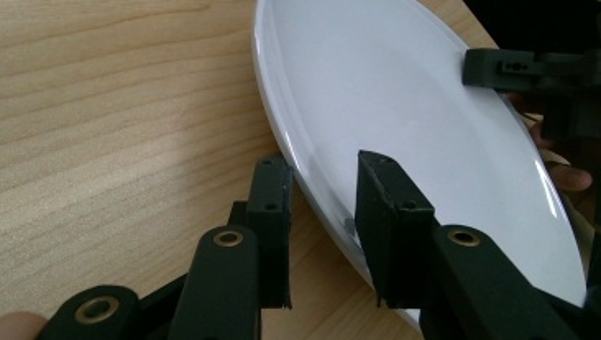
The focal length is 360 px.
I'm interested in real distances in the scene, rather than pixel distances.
Q: distance pixel <171, 114> and pixel <69, 250>
A: 58 millimeters
Q: Please report the distance between the lens and pixel <271, 94>.
A: 102 millimeters
Q: Say the depth of pixel <171, 114>.
A: 132 millimeters
